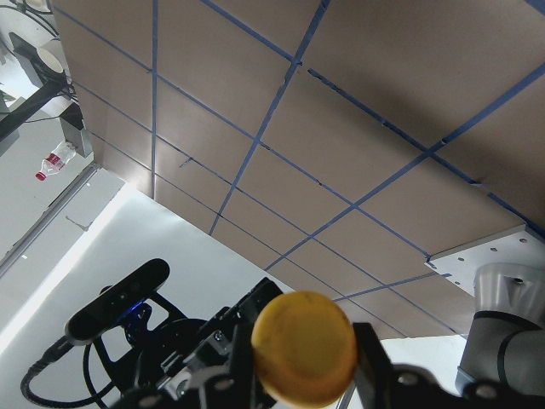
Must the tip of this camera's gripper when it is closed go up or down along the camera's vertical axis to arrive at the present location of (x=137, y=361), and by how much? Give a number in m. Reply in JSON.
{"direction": "down", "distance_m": 0.050}

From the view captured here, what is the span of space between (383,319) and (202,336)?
3.640 feet

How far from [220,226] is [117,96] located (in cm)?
53.1

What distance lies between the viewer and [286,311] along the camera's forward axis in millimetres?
135

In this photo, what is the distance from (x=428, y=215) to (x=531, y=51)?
13.96 inches

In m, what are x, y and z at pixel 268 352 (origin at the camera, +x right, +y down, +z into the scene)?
(-0.003, 0.049, 0.127)

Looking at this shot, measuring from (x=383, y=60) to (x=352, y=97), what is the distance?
84 millimetres

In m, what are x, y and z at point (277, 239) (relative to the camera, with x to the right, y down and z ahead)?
(0.000, 0.112, 1.163)

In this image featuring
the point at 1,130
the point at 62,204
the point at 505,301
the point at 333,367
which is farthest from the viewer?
the point at 62,204

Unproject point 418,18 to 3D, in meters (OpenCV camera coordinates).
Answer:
(0.157, -0.204, 0.437)

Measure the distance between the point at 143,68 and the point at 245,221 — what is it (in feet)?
1.745

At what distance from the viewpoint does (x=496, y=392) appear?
0.338 ft

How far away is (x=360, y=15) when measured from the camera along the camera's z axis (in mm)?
468

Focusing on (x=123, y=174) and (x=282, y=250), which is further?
(x=123, y=174)

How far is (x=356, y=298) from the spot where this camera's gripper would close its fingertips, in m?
1.122

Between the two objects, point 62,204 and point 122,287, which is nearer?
point 122,287

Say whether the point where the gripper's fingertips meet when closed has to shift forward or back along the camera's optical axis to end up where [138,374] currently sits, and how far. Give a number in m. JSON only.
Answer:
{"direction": "forward", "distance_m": 0.100}

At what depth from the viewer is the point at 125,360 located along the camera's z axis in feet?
0.934

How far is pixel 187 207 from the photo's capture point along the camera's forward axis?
4.286 ft

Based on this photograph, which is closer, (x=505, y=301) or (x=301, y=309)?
(x=301, y=309)

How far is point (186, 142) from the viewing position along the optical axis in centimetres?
94.2

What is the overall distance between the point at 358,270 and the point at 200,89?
2.033 feet

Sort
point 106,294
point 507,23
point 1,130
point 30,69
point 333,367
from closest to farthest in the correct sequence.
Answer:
1. point 333,367
2. point 106,294
3. point 507,23
4. point 1,130
5. point 30,69

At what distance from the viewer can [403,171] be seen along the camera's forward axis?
651mm

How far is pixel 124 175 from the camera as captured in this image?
4.482 ft

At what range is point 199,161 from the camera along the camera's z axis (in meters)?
0.991

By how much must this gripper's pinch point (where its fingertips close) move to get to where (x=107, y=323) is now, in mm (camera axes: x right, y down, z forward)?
(-138, 31, 136)
